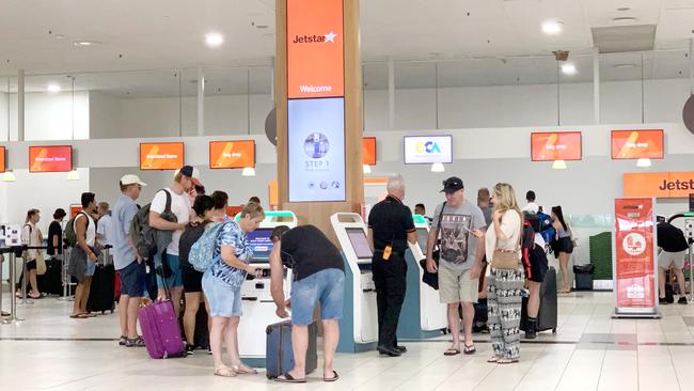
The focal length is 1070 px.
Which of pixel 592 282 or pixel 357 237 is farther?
pixel 592 282

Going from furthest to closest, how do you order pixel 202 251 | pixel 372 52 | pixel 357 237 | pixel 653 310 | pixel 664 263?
pixel 372 52 > pixel 664 263 > pixel 653 310 > pixel 357 237 > pixel 202 251

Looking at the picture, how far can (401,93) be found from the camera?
900 inches

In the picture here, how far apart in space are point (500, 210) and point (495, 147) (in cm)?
921

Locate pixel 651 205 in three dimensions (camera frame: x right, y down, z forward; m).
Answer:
(3.55, 0.12, 12.43)

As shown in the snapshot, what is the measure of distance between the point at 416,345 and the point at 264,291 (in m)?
2.08

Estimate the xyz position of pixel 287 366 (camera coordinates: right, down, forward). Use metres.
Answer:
(-0.42, 1.21, 7.54)

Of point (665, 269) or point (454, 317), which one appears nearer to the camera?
point (454, 317)

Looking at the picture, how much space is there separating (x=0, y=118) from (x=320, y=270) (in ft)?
54.7

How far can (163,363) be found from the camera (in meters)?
8.61

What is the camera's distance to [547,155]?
17.5 metres

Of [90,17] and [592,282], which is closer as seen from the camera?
[90,17]

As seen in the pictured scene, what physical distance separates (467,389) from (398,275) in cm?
206

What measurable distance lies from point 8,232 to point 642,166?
1223 cm

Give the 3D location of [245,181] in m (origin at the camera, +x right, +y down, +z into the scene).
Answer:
(-2.25, -0.32, 23.53)

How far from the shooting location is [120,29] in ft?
50.5

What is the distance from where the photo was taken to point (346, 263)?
923 centimetres

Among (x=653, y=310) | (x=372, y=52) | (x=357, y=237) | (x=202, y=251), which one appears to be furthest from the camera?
(x=372, y=52)

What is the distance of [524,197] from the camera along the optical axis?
22.2 meters

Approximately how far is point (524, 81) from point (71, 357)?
1458 cm

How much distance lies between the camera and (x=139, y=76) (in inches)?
810

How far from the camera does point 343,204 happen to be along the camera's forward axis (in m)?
9.90

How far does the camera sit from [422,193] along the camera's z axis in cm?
2258
